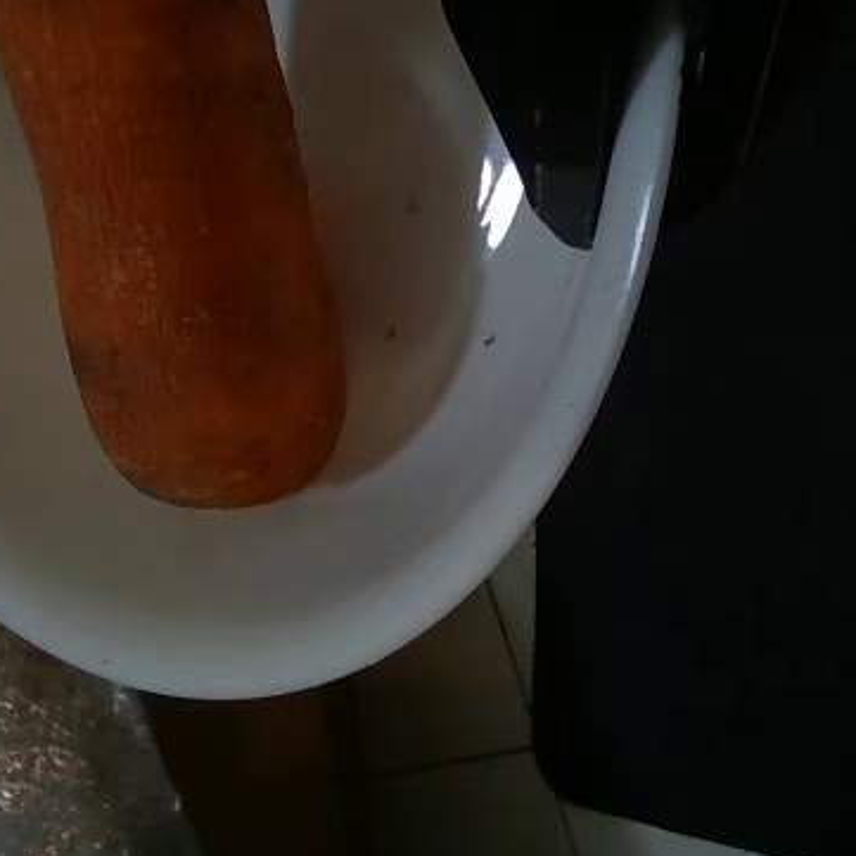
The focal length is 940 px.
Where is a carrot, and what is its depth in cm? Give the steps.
Pixel: (155, 145)
Endpoints: (31, 152), (285, 84)
Size in pixels = sqrt((285 - 31)^2 + (152 - 84)^2) = 263 px
True size: about 2.9 cm
Distance = focal length * true size / size in pixels = 940 * 2.9 / 263 = 10.4 cm
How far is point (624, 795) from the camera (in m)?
0.805
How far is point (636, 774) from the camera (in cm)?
80.0
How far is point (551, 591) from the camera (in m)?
0.823
